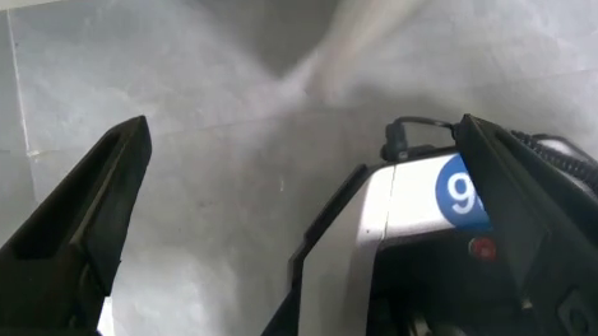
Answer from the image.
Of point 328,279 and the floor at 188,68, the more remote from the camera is the floor at 188,68.
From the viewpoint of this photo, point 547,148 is 49.8 cm away.
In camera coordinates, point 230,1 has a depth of 67.9 cm.
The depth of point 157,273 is 70.5 cm.
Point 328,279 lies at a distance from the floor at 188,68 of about 42.3 cm.
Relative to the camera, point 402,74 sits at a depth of 72.0 cm.
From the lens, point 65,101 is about 67.5 cm away.
